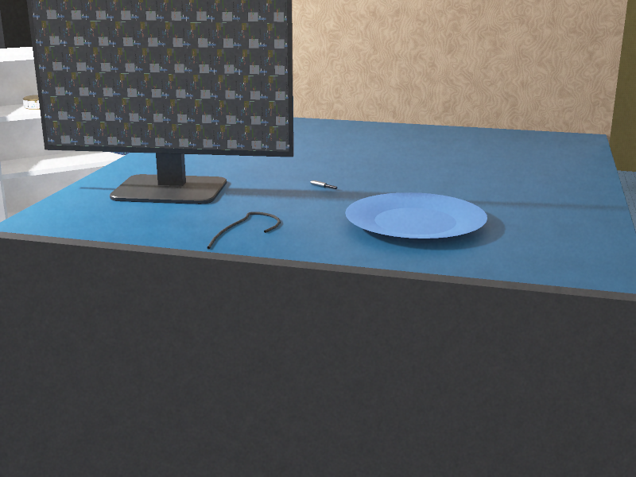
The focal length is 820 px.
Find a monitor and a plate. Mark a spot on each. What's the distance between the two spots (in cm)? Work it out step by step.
Monitor: pixel (165, 84), depth ≈ 166.3 cm
Plate: pixel (416, 215), depth ≈ 158.1 cm
Gap in the image plane ≈ 56.7 cm
Depth gap = 166.3 - 158.1 = 8.2 cm
Straight-line distance = sqrt(gap in the image plane^2 + depth gap^2) = sqrt(56.7^2 + 8.2^2) = 57.3 cm
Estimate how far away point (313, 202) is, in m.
1.67
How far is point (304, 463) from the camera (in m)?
1.03
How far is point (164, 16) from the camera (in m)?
1.61
